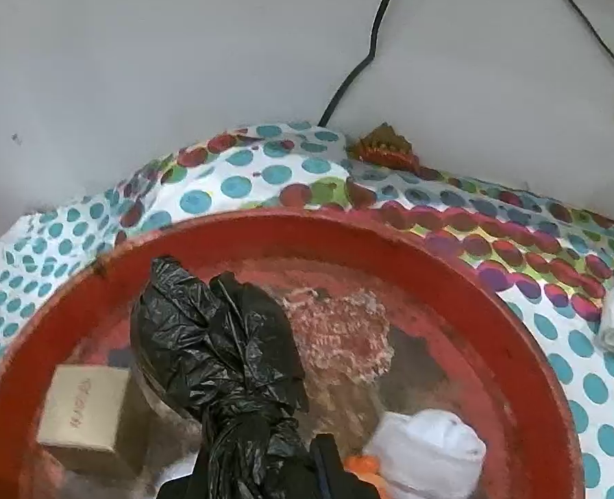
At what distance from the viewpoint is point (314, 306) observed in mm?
278

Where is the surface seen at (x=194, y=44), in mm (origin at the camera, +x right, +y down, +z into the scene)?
(-108, -217, 389)

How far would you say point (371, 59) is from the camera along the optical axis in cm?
37.0

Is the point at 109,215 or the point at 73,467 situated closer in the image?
the point at 73,467

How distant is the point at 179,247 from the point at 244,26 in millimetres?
238

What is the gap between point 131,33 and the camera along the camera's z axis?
38.6 centimetres

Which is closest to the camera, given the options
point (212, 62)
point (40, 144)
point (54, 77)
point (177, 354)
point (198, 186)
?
point (177, 354)

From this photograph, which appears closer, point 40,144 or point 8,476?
point 8,476

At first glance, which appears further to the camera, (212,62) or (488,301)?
(212,62)

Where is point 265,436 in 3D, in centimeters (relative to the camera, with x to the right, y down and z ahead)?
(-1.0, 4.8, 10.1)

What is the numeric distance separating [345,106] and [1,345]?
0.47 m

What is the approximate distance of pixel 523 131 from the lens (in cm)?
37.4

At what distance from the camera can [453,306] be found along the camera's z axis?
0.26m

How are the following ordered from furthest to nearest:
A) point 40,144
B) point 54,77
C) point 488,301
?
1. point 40,144
2. point 54,77
3. point 488,301

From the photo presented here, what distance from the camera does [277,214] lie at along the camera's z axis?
0.29 metres

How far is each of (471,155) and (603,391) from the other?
0.26m

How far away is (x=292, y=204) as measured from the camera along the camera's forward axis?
339 millimetres

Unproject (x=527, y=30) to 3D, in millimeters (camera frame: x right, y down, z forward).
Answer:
(198, -207, 307)

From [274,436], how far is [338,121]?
0.37 metres

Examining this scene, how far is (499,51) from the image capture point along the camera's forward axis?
33.0 centimetres

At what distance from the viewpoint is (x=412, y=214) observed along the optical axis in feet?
1.19

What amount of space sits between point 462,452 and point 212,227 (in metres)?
0.21

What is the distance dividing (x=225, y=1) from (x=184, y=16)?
0.149ft
